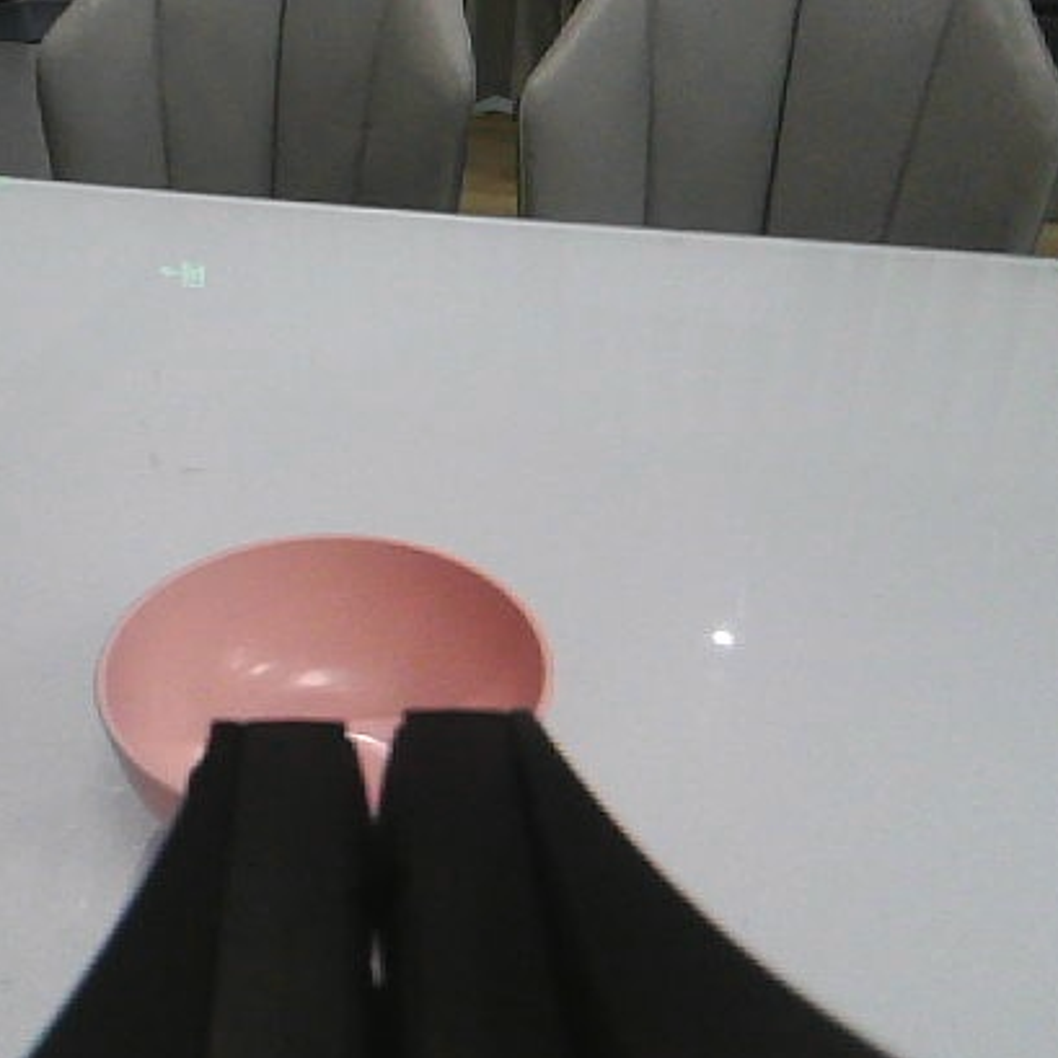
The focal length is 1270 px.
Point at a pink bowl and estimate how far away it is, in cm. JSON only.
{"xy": [347, 629], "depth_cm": 43.4}
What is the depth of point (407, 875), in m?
0.093
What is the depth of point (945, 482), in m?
0.579
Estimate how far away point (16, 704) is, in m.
0.452
